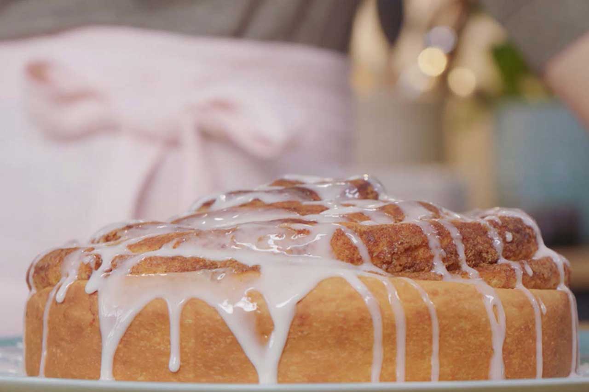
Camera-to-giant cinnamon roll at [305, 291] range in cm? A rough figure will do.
54
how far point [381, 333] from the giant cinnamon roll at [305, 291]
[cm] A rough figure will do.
4
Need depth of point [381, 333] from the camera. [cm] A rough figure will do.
54
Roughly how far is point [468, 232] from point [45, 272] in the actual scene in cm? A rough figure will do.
20
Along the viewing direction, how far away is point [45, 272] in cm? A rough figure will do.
61
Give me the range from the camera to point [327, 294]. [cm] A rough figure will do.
54
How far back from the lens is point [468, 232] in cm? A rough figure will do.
58
